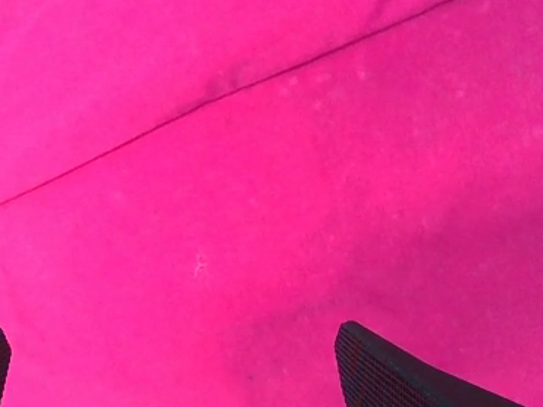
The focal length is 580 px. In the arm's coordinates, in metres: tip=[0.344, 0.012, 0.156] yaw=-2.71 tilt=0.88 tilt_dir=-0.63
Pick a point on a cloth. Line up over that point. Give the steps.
Cloth: at (304, 199)
Going straight down, the gripper lands at: (329, 267)
Offset right in the image ≈ -0.012 m
Offset up in the image ≈ 0.031 m
Image right, in the arm's axes = (cos(yaw), sin(yaw)) = (cos(-2.71), sin(-2.71)) = (-0.908, -0.418)
Image up, in the arm's axes = (-sin(yaw), cos(yaw)) = (0.418, -0.908)
Move = offset right × image right + offset up × image up = -0.012 × (-0.908, -0.418) + 0.031 × (0.418, -0.908) = (0.024, -0.023) m
Goal = tip + move = (0.344, 0.012) + (0.024, -0.023) = (0.368, -0.011) m
Distance to move = √(0.024² + (-0.023)²) = 0.033 m
Lined up to begin with (within 0.02 m)? 0.033 ≥ 0.02, so no
